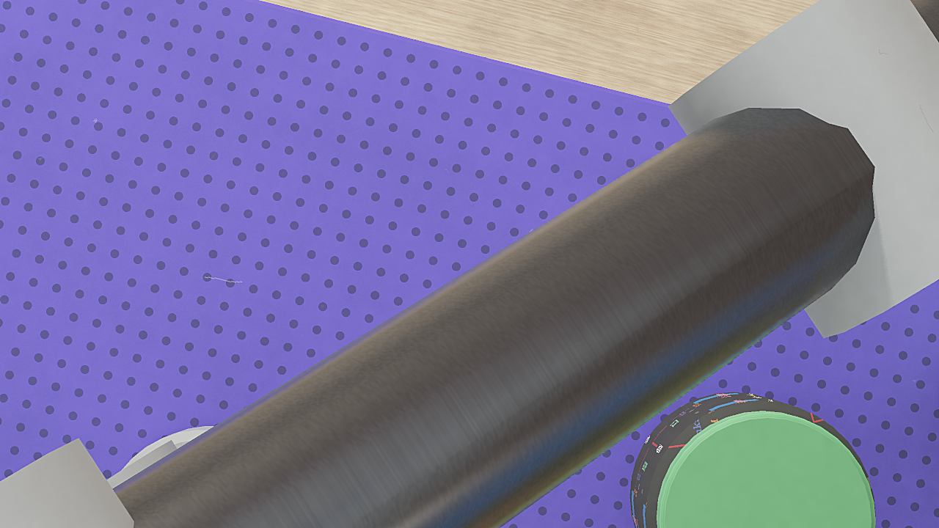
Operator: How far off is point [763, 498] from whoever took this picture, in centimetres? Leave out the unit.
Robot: 75.9
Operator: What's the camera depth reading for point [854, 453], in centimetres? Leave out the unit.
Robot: 77.8
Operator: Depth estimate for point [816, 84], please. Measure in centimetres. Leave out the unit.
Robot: 47.7
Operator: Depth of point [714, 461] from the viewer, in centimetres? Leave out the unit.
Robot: 75.9
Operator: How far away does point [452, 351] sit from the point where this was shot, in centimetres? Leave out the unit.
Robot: 41.3
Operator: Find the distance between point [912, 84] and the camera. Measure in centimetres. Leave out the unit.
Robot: 48.1
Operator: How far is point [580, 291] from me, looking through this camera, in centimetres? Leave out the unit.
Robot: 42.9
